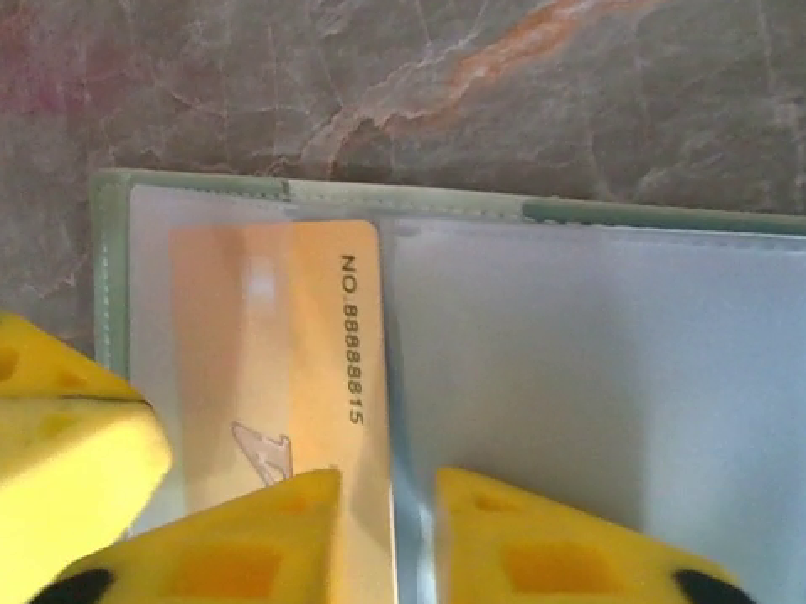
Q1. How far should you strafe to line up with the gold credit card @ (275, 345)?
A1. left 2 centimeters

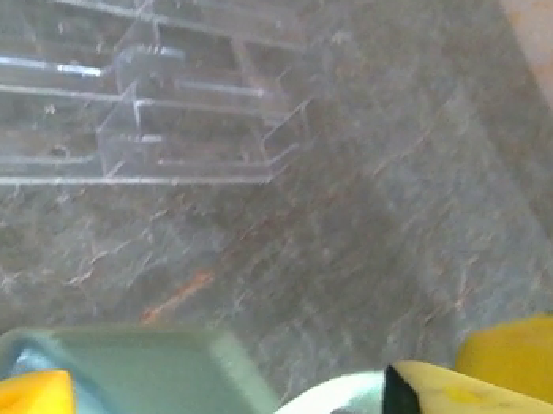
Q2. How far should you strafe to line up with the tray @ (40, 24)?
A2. left 8 centimeters

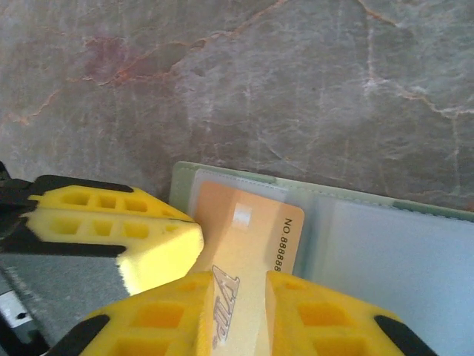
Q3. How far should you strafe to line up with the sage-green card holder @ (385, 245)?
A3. right 5 centimeters

